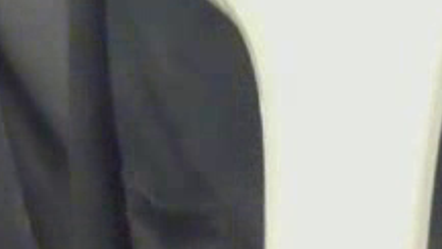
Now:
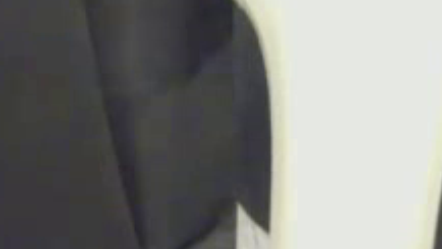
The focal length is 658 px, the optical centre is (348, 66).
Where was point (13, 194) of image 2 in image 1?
out of view
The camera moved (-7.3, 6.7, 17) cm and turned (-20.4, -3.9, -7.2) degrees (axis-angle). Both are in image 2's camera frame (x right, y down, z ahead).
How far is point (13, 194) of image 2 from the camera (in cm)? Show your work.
Same point in image 1: out of view, so can't triangulate
Depth by eye ~ 92.8 cm
